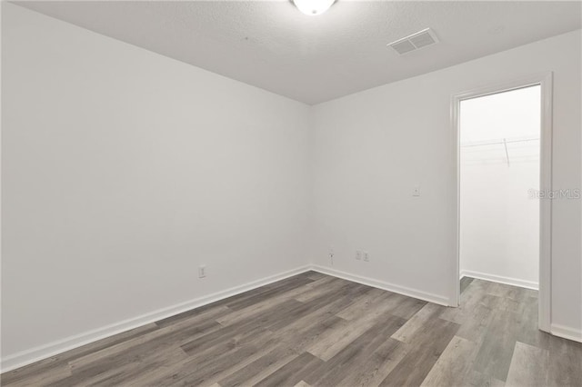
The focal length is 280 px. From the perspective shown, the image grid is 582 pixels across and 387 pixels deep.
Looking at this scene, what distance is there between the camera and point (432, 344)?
223 centimetres

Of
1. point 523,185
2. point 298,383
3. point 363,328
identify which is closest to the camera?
point 298,383

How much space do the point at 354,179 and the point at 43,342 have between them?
11.5ft

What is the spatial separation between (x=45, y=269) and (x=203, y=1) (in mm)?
2302

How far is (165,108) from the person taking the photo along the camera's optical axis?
2764 mm

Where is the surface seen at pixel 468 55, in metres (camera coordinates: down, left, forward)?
(-1.35, -1.74, 2.71)

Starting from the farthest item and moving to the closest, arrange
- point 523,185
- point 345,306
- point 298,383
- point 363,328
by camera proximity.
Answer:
point 523,185 → point 345,306 → point 363,328 → point 298,383

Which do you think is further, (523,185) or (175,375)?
(523,185)

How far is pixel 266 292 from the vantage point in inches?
133

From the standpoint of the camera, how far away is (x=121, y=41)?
2461mm

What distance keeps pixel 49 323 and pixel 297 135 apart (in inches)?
134

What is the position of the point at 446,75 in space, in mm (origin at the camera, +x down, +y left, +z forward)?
(-1268, -1680, 2982)

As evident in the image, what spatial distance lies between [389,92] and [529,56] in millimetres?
1326

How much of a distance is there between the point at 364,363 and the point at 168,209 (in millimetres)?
2203

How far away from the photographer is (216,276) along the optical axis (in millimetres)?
3184

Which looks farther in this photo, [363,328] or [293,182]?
[293,182]

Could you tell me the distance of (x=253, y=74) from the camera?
3166 millimetres

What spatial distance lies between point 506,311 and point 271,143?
3257 mm

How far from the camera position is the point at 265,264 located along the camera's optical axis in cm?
372

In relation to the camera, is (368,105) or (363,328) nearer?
(363,328)

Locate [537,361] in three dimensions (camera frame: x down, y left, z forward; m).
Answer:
(1.22, -1.80, 2.02)

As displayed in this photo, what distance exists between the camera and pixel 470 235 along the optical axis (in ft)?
13.1

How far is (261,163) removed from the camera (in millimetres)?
3664
